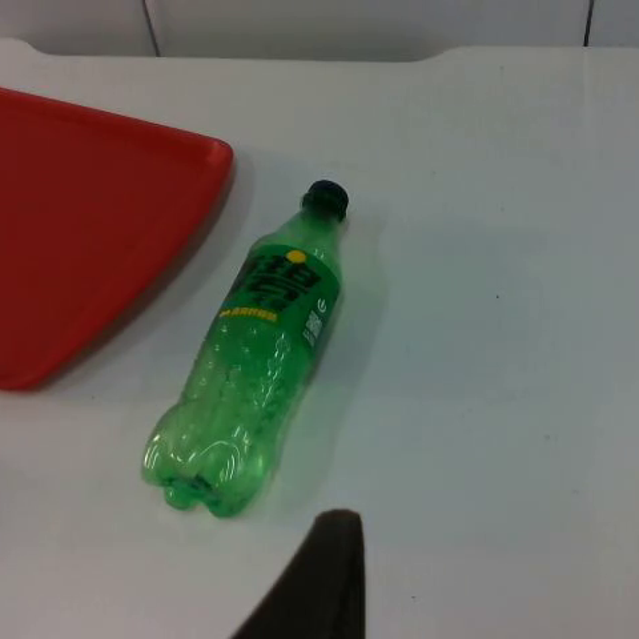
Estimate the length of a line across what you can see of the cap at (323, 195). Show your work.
True size ≈ 2.7 cm
Edge pixels: (309, 189), (346, 206)
Size in the image = √((346 - 309)² + (206 - 189)²) = 41 px
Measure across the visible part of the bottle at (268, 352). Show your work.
True size ≈ 5.9 cm
Edge pixels: (213, 323), (307, 373)
Size in the image = √((307 - 213)² + (373 - 323)²) = 106 px
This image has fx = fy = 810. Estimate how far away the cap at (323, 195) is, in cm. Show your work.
Depth = focal length · true size / size in the image = 810 · 2.7 / 41 = 53.3 cm
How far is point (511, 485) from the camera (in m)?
0.438
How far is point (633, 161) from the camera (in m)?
0.616
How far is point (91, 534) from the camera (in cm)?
43.0
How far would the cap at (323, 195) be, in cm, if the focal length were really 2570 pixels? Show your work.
Depth = focal length · true size / size in the image = 2570 · 2.7 / 41 = 169.2 cm
